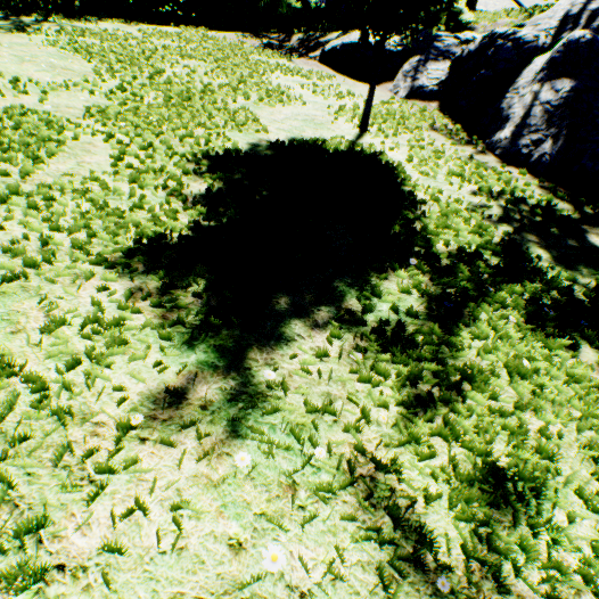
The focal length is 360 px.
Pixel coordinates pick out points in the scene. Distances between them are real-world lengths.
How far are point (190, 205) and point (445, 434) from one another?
118 inches

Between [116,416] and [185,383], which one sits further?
[185,383]

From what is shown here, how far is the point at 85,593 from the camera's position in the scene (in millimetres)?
1258

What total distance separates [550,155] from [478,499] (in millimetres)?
5888

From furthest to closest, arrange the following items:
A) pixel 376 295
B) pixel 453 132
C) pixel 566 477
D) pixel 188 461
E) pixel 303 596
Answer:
1. pixel 453 132
2. pixel 376 295
3. pixel 566 477
4. pixel 188 461
5. pixel 303 596

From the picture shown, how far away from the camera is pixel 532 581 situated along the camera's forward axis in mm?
1449

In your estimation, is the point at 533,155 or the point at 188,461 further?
the point at 533,155

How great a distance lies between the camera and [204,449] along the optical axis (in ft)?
5.47

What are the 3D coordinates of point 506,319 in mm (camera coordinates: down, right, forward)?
(156, 1618, 2829)

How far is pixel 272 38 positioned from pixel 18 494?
60.6ft

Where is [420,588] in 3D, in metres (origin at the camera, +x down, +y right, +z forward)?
(1.15, 0.49, 1.45)

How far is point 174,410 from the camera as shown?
1.85 metres

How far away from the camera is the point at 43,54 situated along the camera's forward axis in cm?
755

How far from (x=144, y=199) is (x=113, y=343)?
1.86m

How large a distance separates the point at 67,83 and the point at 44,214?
4.69 m

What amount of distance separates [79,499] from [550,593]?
75.7 inches

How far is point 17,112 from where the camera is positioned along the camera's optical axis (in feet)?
15.1

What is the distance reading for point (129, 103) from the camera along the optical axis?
19.8ft

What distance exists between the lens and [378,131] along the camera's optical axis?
6.58 m

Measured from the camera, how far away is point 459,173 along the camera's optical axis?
5162 millimetres

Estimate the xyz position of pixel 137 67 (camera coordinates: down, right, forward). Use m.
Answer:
(-5.15, -3.60, 8.15)

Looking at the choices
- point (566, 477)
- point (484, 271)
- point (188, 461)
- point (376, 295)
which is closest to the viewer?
point (188, 461)

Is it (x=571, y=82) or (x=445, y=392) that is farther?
(x=571, y=82)
